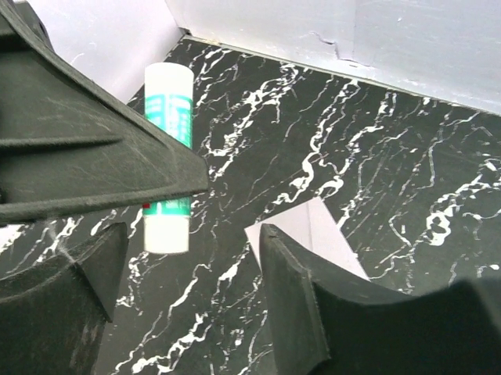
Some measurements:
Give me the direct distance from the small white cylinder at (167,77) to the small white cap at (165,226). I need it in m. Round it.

0.06

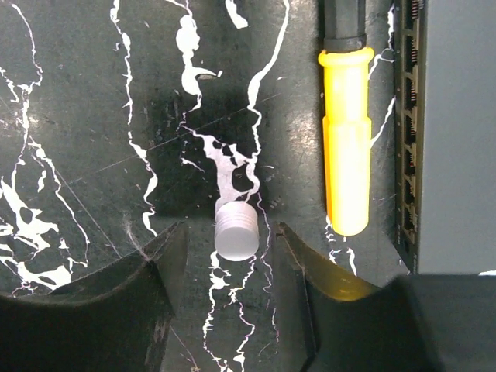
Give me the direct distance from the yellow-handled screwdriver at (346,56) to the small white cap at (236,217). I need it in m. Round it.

0.08

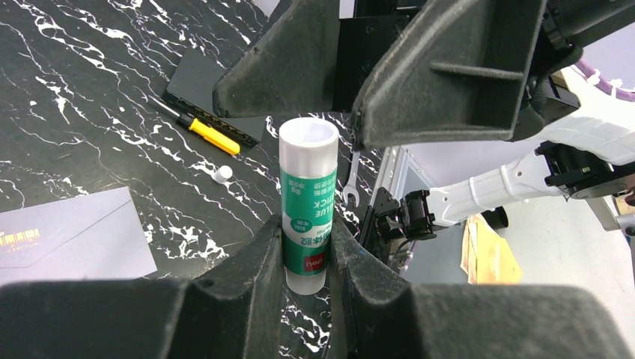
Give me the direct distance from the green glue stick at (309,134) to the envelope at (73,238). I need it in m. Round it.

0.36

